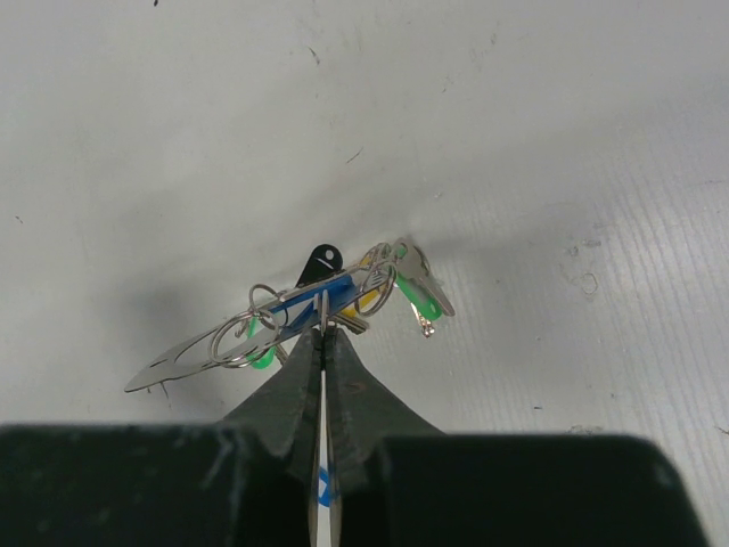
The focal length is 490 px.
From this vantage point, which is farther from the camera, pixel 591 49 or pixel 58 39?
pixel 58 39

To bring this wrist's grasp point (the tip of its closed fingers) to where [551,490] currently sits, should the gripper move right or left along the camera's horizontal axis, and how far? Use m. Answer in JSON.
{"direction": "right", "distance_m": 0.024}

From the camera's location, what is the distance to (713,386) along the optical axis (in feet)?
0.766

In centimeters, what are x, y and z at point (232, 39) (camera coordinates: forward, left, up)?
(31.7, 8.7, 15.4)

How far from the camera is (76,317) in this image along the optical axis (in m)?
0.398

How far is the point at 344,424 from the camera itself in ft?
0.253

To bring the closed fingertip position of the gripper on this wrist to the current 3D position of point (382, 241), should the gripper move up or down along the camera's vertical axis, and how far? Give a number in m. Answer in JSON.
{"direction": "up", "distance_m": 0.038}

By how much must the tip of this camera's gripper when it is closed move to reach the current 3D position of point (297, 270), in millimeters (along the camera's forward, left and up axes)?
(163, 31, 21)

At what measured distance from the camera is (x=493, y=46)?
0.258 metres

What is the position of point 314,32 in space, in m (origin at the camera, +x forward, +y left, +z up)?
(0.294, 0.030, 0.145)

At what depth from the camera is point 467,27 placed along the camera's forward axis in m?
0.262

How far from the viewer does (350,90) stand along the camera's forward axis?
0.948ft

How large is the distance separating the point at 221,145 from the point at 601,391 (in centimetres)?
27.0

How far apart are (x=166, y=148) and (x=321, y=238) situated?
14.1cm

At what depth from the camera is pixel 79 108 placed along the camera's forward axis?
1.234 ft

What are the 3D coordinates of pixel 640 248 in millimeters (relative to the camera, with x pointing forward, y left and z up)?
(240, -129, 11)

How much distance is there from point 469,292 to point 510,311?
0.077ft

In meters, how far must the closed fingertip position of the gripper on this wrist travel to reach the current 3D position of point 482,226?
0.146

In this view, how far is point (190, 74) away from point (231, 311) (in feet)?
0.545

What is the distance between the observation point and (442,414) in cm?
28.4

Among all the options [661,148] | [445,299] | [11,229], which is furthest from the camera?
[11,229]

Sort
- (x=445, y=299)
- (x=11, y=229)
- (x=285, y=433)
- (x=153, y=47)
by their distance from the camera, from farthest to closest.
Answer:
1. (x=11, y=229)
2. (x=153, y=47)
3. (x=445, y=299)
4. (x=285, y=433)

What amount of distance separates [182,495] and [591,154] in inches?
10.10

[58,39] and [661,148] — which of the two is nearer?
[661,148]

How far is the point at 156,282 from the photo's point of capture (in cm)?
36.0

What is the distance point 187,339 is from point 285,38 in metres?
0.216
